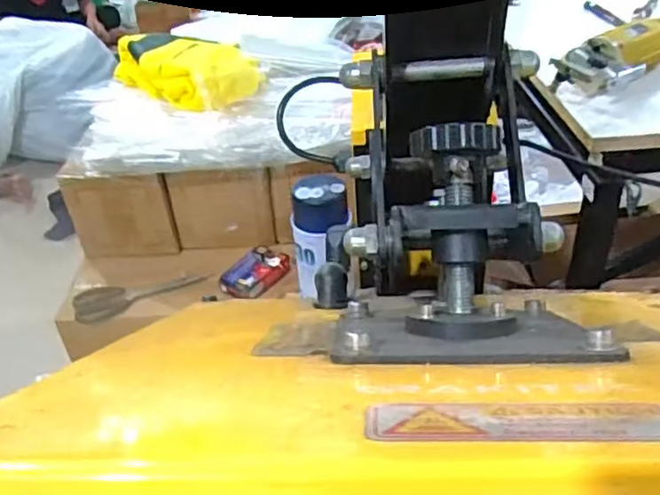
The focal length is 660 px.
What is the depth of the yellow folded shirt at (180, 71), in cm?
98.3
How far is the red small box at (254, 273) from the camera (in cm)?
96.0
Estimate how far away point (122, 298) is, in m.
0.958
